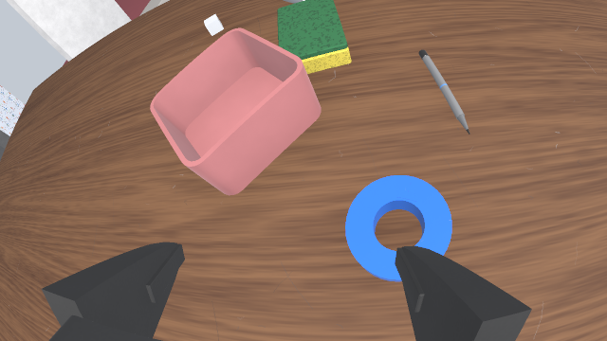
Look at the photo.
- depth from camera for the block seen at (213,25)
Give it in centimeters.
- I'd estimate 34.5 cm.
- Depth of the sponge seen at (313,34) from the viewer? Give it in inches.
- The sponge seen at (313,34) sits about 10.0 in away.
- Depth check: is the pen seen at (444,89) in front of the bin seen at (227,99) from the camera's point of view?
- yes
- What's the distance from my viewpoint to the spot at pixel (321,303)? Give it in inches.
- Somewhere near 7.0 in.
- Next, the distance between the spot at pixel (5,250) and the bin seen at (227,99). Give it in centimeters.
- My estimate is 57.6 cm.
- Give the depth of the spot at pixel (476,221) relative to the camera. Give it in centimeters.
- The depth is 16.9 cm.
